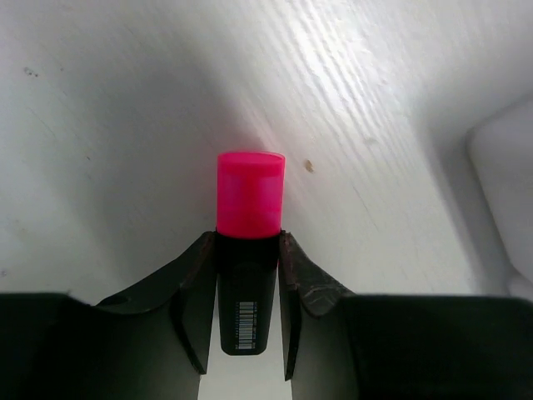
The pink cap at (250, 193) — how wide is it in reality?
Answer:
2.6 centimeters
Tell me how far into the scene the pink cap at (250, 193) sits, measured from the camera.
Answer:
12.5 centimeters
